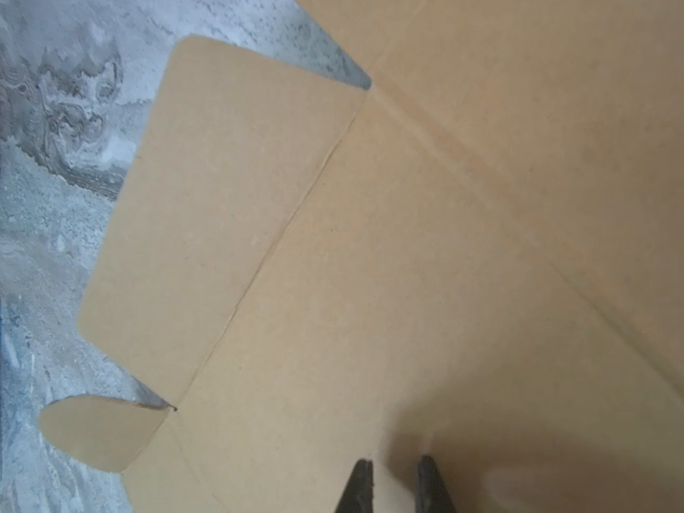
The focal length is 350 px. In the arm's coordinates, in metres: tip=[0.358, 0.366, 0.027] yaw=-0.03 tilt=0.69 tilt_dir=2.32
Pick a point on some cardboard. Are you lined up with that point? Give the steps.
Cardboard: pixel (562, 263)
Spot straight below the gripper: (406, 460)
Error right in the picture ≈ 0.041 m
Error up in the picture ≈ 0.053 m
Picture right, in the arm's axes = (cos(yaw), sin(yaw)) = (cos(-0.03), sin(-0.03)) = (1.000, -0.030)
Picture up, in the arm's axes = (-sin(yaw), cos(yaw)) = (0.030, 1.000)
Move = error right × picture right + error up × picture up = 0.041 × (1.000, -0.030) + 0.053 × (0.030, 1.000) = (0.043, 0.052) m
Target = tip + move = (0.358, 0.366) + (0.043, 0.052) = (0.401, 0.418) m
Length of the move = √(0.043² + 0.052²) = 0.067 m
Lined up (within 0.02 m)? 0.067 ≥ 0.02, so no
